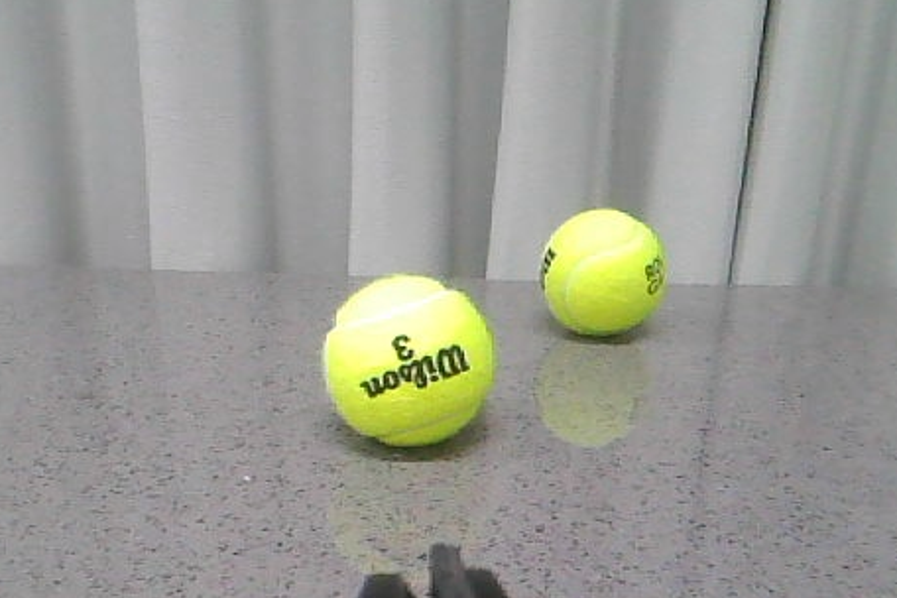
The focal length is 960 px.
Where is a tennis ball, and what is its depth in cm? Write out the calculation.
Position in the image: (408, 351)
Endpoints: (333, 326), (485, 397)
Apparent size = sqrt((485 - 333)**2 + (397 - 326)**2) = 168 px
Real size ~ 6.8 cm
Depth = focal length * real size / apparent size = 960 * 6.8 / 168 = 38.9 cm
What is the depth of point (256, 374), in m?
0.49
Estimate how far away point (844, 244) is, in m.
0.68
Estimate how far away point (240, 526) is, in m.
0.34
